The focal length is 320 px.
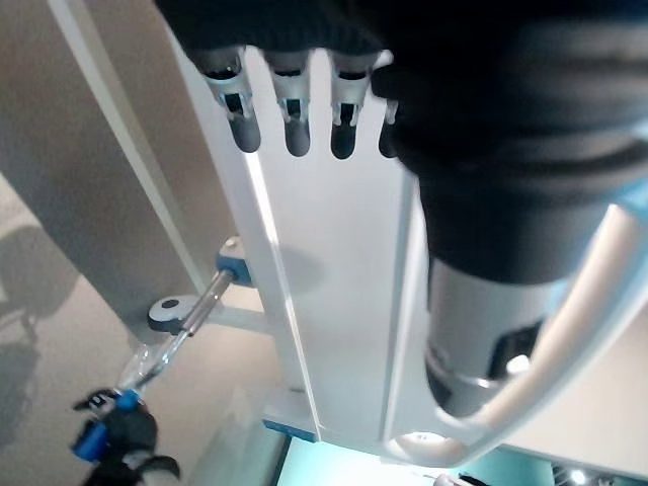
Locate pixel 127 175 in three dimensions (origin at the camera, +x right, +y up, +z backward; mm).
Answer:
(-417, 170, -647)

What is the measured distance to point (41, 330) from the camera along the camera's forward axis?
1.811ft

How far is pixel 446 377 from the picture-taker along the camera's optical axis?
0.095 m

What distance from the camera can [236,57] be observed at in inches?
4.18

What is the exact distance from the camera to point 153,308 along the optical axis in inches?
30.50

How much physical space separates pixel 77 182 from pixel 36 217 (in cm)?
8.7

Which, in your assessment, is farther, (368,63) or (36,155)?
(36,155)

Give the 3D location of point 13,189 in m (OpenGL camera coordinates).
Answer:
(-0.484, 0.105, -0.479)

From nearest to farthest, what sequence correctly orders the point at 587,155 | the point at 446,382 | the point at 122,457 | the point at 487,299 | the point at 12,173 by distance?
the point at 587,155
the point at 487,299
the point at 446,382
the point at 122,457
the point at 12,173

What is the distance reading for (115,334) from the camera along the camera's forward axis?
2.312 feet

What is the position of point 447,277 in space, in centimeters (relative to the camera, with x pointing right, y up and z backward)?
(2.7, -0.4, -7.4)

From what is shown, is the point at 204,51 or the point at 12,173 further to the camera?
the point at 12,173

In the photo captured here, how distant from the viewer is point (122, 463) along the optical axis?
36.2cm

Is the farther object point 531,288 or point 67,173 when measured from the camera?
point 67,173

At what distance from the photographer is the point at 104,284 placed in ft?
2.149

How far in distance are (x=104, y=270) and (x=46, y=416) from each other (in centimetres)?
28.4

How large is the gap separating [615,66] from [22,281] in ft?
2.364

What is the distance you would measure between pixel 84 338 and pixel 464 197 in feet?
2.603

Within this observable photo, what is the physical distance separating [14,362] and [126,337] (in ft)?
0.725

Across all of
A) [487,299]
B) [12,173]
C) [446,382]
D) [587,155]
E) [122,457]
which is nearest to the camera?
[587,155]

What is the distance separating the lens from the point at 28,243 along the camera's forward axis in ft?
1.681

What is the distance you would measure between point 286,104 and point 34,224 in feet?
1.924

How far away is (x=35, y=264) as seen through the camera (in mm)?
528
